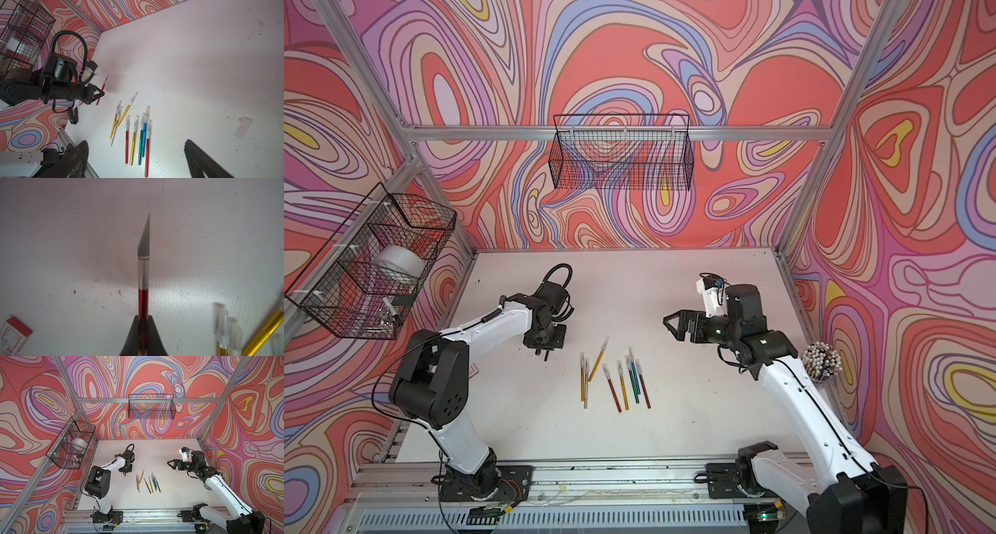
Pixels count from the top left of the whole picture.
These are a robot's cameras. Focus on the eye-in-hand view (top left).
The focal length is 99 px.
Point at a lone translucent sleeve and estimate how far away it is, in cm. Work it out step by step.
Pixel: (243, 128)
Opposite edges: (236, 137), (246, 117)
Size in the image = √((246 − 236)² + (137 − 117)²) = 22 px
Actual size ≈ 4.5 cm
Depth = focal length × actual size / size in the image = 99 × 4.5 / 22 = 20.2 cm
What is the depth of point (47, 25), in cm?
53.4
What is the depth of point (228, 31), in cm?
27.8
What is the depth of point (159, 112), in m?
0.322
